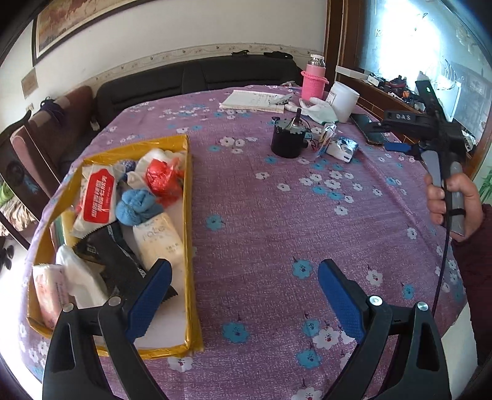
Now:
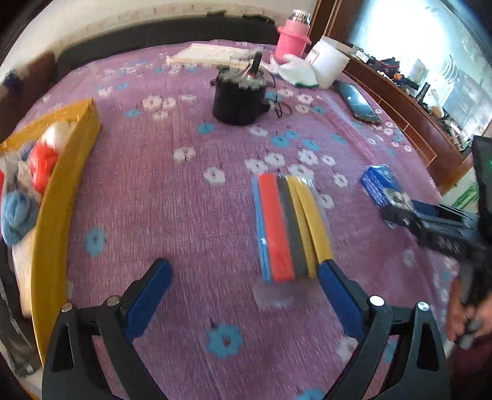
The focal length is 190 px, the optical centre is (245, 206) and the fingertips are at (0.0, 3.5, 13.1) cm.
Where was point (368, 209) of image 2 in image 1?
[376, 203]
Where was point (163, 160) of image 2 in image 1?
[250, 179]
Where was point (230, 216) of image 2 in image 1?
[296, 207]
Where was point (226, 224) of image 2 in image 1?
[295, 211]
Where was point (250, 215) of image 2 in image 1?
[307, 207]
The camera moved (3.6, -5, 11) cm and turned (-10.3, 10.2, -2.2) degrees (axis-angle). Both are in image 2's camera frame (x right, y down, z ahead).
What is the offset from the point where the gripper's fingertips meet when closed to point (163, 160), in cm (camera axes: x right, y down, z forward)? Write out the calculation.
Match in image 1: (250, 179)
Lens distortion: too large to triangulate
Depth by eye ≈ 15.9 cm
Right of the camera ≈ -7.5 cm
Down from the camera ≈ -4.3 cm
Offset = (right, down, depth) - fingertips = (-7.5, -4.3, 15.9) - (0.0, 3.5, 13.1) = (-7.5, -7.8, 2.8) cm
If I closed now, would that point be between the fingertips? no
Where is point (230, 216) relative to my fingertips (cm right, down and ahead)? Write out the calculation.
Match in image 1: (296, 207)
Lens distortion: small
Without the rotation = (296, 207) rotated by (10.3, -10.2, 2.2) degrees = (262, 174)
Parallax in y = 174 - 216 = -42 px
Pixels from centre = 174 - 206 = -32 px
Depth = (focal length × move down - pixels from centre × move ahead) / parallax = (190 × (-5) - (-32) × 11) / (-42) = (-950 - (-352)) / (-42) = -598 / (-42) = 14.2 cm
Right of the camera = (x - centre x) × depth / focal length = (230 - 245) × 14.2 / 190 = -1.1 cm
Down from the camera = (y - centre y) × depth / focal length = (216 - 206) × 14.2 / 190 = 0.7 cm
Offset = (right, down, depth) - fingertips = (-1.1, 0.7, 14.2) - (0.0, 3.5, 13.1) = (-1.1, -2.8, 1.1) cm
If I closed now, would that point be between the fingertips? no
